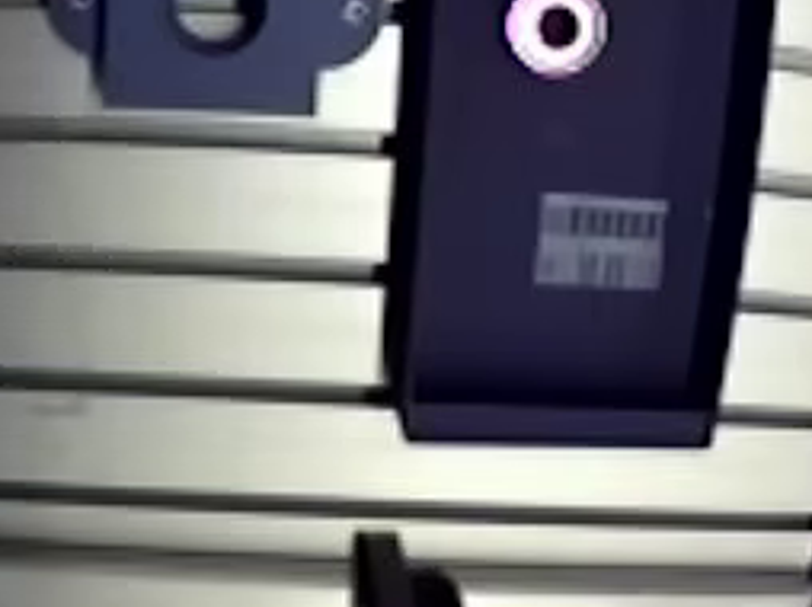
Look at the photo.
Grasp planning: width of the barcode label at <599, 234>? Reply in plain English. I'd put it at 36 millimetres.
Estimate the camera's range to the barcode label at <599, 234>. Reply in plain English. I'd say 451 millimetres.
